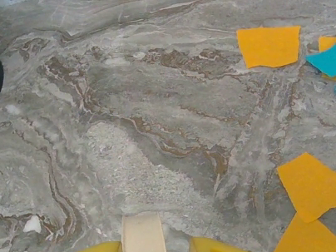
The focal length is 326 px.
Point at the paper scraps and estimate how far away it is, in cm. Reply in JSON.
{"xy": [268, 45], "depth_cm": 35.4}
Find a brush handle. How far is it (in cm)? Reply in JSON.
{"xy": [145, 248], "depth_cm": 9.8}
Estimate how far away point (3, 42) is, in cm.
54.3
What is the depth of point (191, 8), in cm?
42.9
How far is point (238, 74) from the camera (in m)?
0.347
